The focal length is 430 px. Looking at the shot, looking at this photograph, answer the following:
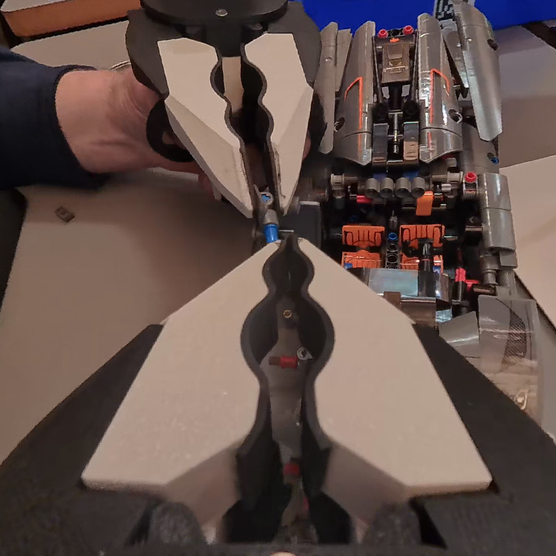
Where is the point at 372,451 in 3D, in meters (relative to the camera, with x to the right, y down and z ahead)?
(0.015, 0.027, 0.068)

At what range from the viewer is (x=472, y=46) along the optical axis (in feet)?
0.829

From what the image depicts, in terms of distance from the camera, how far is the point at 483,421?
72mm

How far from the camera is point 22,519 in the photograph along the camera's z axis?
2.33 inches

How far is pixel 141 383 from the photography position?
0.263 feet

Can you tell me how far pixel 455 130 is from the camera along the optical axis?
0.233 m

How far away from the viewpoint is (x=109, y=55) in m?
0.529

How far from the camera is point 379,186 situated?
0.755 feet

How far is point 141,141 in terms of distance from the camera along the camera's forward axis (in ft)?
1.025

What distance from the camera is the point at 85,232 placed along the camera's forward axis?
0.333 m
